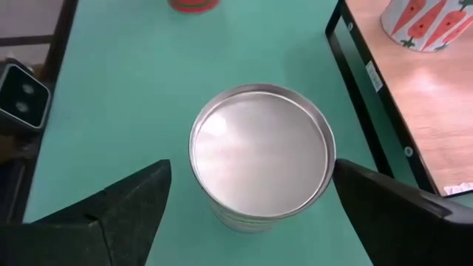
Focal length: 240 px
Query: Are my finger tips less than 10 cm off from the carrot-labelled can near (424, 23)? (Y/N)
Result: N
